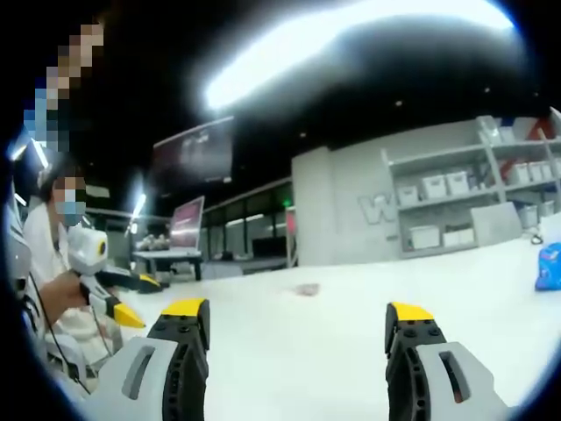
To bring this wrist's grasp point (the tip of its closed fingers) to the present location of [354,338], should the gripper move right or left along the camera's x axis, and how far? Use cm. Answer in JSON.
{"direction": "right", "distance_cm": 7.4}

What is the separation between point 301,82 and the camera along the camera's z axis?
2.168 m

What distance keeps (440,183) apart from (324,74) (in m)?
2.220

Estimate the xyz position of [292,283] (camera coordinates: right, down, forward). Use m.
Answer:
(-0.004, 0.264, 0.716)

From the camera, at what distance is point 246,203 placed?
484.0cm

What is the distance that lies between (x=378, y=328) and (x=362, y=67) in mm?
2953

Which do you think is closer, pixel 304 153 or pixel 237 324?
pixel 237 324

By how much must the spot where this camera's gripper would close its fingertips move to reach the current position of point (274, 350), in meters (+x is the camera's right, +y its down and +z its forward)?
(-0.036, 0.118, 0.070)

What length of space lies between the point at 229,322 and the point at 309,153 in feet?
12.292

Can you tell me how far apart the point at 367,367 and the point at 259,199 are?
4.643m

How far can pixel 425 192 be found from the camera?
2.064 meters

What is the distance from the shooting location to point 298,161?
3.782 m

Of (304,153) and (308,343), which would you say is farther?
(304,153)

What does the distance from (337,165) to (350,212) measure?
1004mm

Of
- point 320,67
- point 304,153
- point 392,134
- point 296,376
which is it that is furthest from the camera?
point 304,153

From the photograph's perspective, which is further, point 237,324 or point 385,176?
point 385,176

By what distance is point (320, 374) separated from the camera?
0.137 meters

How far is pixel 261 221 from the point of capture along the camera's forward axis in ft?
14.861

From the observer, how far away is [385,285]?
485mm

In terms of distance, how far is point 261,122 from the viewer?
115.82 inches

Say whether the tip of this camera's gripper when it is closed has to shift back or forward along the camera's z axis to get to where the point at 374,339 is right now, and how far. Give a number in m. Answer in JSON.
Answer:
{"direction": "forward", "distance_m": 0.065}

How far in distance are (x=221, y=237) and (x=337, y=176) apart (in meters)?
3.480

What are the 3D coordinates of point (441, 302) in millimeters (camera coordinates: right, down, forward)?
(283, 161, 243)

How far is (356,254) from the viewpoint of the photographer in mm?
1570

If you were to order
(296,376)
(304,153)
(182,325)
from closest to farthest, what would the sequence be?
(182,325) < (296,376) < (304,153)

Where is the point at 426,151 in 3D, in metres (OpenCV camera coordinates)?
(2.450, -1.232, 2.614)

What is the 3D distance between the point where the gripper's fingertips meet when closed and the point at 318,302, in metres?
0.334
